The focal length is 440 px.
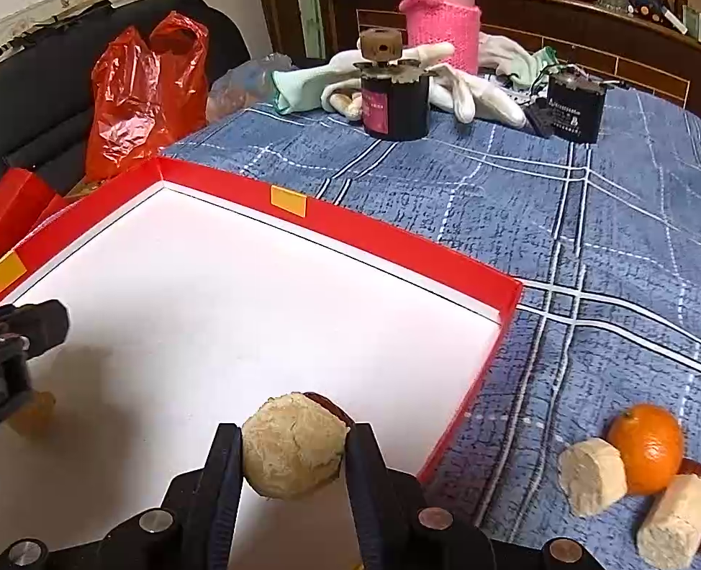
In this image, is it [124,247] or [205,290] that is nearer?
[205,290]

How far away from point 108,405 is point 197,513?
0.421 ft

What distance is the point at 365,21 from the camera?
3.940ft

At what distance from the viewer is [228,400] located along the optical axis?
174 millimetres

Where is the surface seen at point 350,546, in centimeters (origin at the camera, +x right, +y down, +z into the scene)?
(0.2, 8.7, 13.1)

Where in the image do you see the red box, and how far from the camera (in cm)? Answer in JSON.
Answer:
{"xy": [478, 324], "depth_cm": 20.1}

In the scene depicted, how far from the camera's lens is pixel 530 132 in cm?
35.2

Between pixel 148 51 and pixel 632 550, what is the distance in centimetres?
96.3

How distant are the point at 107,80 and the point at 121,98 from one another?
2.37 inches

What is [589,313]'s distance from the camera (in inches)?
7.90

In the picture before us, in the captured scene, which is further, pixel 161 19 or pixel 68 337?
pixel 161 19

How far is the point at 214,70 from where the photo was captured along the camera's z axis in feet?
3.763

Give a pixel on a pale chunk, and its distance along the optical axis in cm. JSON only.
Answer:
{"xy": [294, 455], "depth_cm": 10.0}

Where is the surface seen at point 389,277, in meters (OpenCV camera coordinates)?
(0.020, -0.004, 0.225)

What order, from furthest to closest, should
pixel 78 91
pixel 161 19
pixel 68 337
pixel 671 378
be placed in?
1. pixel 161 19
2. pixel 78 91
3. pixel 68 337
4. pixel 671 378

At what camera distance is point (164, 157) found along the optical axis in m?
0.288

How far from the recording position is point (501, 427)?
6.33 inches

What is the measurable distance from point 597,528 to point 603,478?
25mm

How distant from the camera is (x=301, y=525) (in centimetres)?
13.6
